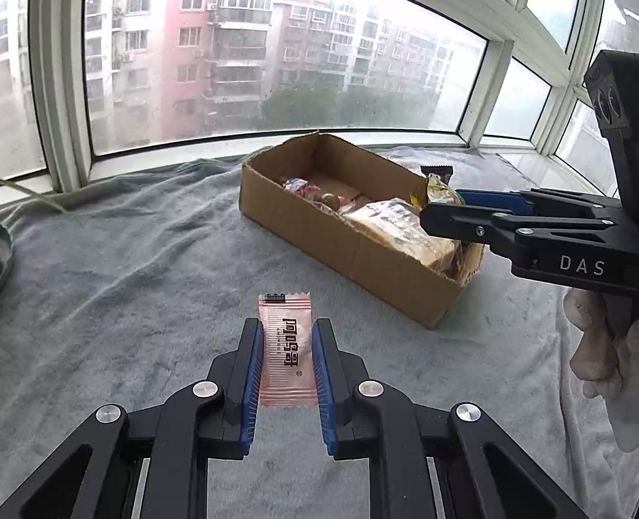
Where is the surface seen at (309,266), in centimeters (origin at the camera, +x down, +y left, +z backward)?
(0.7, 1.0, -31.9)

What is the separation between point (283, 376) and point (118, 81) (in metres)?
0.40

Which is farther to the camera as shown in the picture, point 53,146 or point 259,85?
point 259,85

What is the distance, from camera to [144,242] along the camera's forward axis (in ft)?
0.95

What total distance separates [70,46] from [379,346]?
1.423 feet

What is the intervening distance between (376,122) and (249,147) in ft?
0.93

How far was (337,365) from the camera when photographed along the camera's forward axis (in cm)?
9.0

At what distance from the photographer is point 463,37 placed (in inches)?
21.24

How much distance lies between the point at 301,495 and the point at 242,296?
17.2 cm

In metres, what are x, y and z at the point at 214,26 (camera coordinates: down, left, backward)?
(-0.301, 0.128, -0.316)

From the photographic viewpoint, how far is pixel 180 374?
0.21m

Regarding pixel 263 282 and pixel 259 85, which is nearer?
pixel 263 282

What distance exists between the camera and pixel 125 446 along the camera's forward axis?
5.5 cm

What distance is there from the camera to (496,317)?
0.32 m

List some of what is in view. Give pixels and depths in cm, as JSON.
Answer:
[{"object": "thin pink snack packet", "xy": [286, 347], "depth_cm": 12.1}]

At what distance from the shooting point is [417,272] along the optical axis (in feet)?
0.86

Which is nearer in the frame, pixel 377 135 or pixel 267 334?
pixel 267 334

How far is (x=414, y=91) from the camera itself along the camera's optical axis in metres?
0.59
